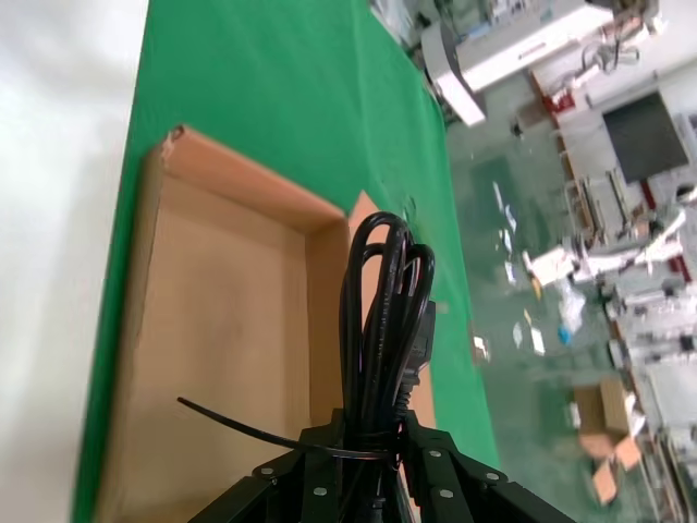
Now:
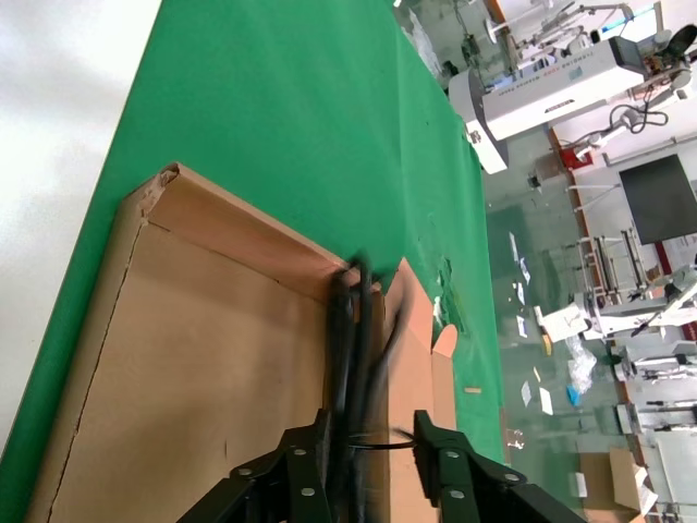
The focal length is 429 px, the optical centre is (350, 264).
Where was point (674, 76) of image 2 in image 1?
[643, 10]
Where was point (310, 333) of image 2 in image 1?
[295, 255]
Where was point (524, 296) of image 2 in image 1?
[511, 243]
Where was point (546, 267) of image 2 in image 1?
[533, 214]
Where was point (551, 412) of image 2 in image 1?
[543, 351]
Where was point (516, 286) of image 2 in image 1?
[503, 233]
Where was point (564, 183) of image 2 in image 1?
[548, 129]
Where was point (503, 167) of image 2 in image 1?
[481, 117]
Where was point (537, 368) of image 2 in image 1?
[527, 311]
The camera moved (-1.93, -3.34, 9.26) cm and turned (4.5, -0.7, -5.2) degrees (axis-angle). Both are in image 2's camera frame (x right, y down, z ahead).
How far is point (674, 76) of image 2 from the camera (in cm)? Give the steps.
Same point in image 1: (643, 10)
Lens distortion: small
Corrected for the turn = (643, 10) rotated by (-4.5, 0.7, 5.2) degrees = (659, 78)
Parallax in x = 659 − 674 = -15 px
Pixels from centre = 659 − 350 = 309 px
Depth = (focal length × move right − pixels from centre × move ahead) ÷ parallax = (429 × (-1.93) − 309 × 9.26) ÷ (-15) = (-827.97 − 2861.34) ÷ (-15) = -3689.31 ÷ (-15) = 246.0 cm
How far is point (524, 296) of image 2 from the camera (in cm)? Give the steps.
Same point in image 1: (511, 243)
Lens distortion: small
Corrected for the turn = (511, 243) rotated by (-4.5, 0.7, 5.2) degrees = (517, 292)
Parallax in x = 517 − 524 = -7 px, too small to triangulate
Depth by eye ≈ 349.0 cm
